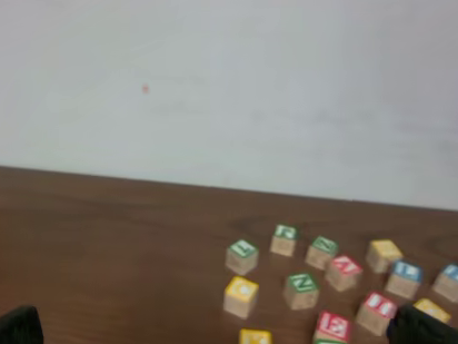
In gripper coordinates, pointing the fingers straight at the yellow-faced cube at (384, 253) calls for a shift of 22.6cm right and 20.2cm down.
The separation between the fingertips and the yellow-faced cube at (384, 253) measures 44.4cm.
